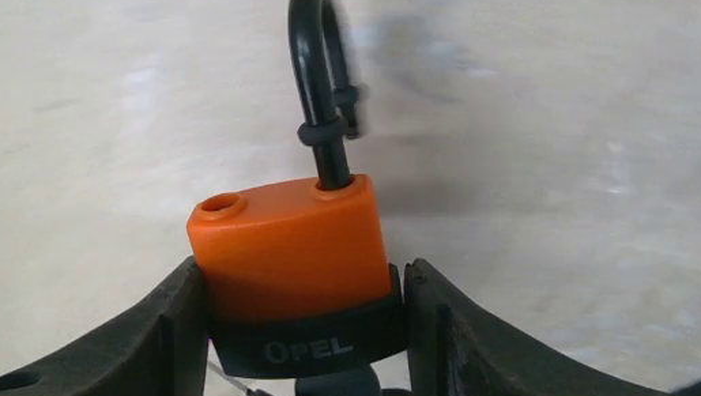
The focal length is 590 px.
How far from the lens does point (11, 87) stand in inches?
7.13

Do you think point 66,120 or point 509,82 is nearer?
point 509,82

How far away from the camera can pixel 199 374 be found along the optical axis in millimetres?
118

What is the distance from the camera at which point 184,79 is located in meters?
0.170

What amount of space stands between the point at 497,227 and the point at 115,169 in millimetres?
120

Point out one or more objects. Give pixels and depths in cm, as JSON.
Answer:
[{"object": "orange padlock", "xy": [287, 245], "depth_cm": 12.6}]

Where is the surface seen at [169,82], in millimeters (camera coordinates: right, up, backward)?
(-53, 34, -172)

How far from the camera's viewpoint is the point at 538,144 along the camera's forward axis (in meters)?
0.161

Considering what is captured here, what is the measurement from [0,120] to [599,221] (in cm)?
18.7

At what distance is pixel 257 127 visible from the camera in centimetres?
17.3

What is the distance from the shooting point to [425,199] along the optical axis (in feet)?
0.567

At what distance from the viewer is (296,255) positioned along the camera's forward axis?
0.126 m

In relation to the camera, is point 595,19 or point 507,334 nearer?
point 507,334

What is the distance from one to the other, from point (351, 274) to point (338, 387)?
1.27 inches

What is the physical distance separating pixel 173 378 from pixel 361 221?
0.051 m

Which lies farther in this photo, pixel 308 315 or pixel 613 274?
pixel 613 274

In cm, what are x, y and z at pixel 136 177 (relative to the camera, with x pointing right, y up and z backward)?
(-6.9, 0.7, -18.7)

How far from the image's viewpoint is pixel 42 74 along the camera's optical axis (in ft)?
0.582
